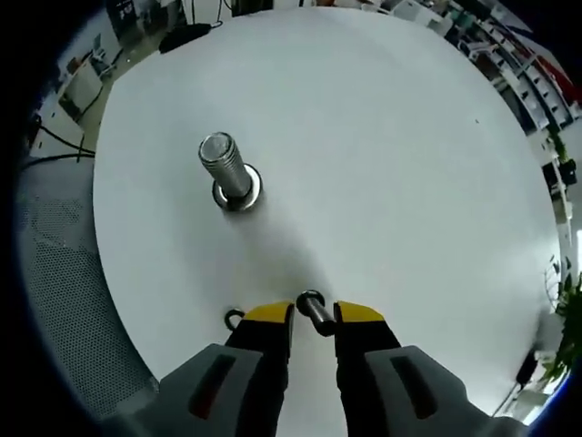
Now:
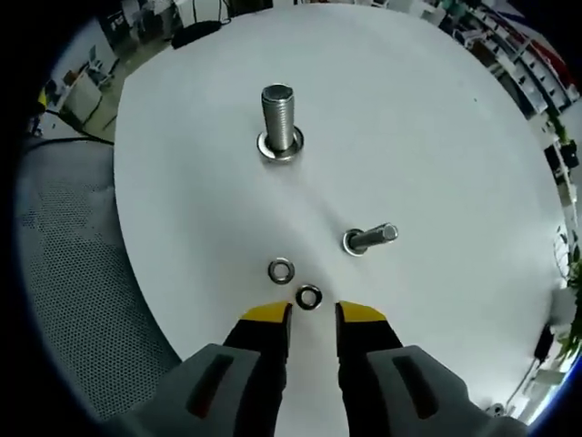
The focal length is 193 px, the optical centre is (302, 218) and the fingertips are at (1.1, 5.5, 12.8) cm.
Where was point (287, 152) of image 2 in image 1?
[246, 199]
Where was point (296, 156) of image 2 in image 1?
[256, 201]
